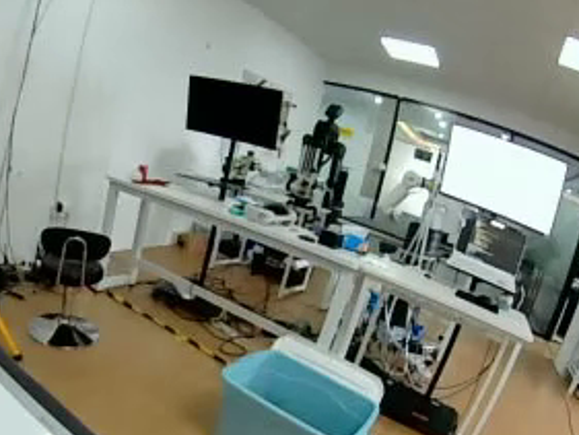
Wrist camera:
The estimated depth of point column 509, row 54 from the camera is 365 centimetres.
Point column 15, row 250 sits 245 centimetres from the camera.
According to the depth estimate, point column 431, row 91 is 548 centimetres from the camera.
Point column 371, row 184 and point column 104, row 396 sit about 486 centimetres from each other.
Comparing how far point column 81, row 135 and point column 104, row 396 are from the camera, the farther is point column 81, row 135.
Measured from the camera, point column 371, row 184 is 587 centimetres away.
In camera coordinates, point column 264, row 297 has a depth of 328 centimetres.
